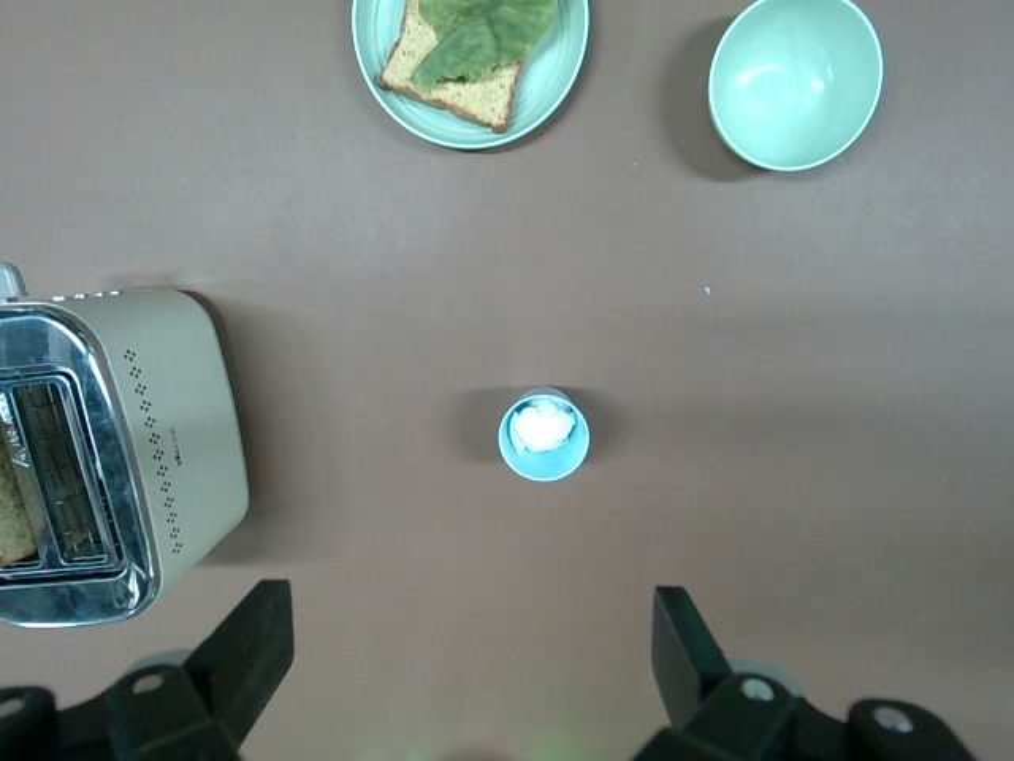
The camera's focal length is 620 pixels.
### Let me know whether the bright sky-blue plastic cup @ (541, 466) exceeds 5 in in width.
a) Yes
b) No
b

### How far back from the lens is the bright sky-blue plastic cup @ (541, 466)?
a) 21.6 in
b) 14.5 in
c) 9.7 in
a

